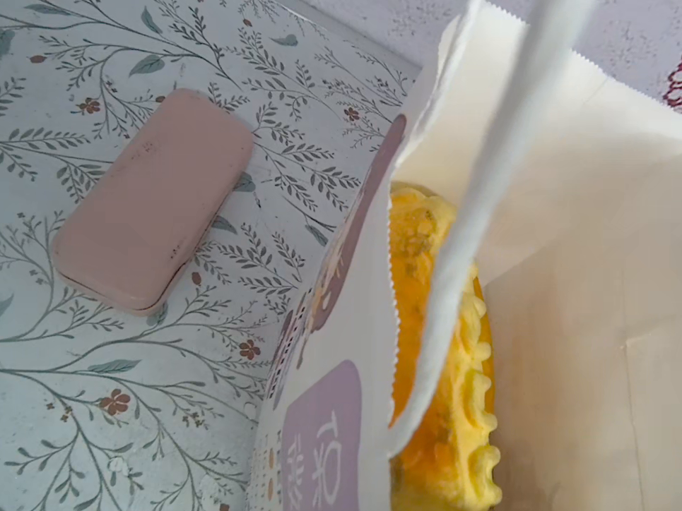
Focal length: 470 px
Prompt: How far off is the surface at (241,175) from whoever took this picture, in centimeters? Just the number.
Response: 42.2

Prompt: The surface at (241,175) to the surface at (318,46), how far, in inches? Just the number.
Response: 6.9

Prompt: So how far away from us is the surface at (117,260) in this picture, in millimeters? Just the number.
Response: 334

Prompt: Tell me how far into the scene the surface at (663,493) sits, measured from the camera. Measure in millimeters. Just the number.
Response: 151

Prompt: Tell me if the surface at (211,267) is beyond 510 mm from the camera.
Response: Nope.

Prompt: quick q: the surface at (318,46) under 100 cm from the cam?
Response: Yep.

